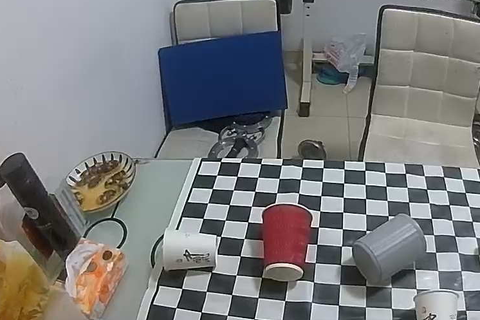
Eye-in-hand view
After trading the spots of the red cup at (286, 221) and the grey cup at (387, 251), which way would the grey cup at (387, 251) have moved in the picture, right or left?
Answer:
left
In a horizontally flipped copy of this image, which side of the red cup at (286, 221) would the grey cup at (387, 251) be on, right or left?
Answer:
left
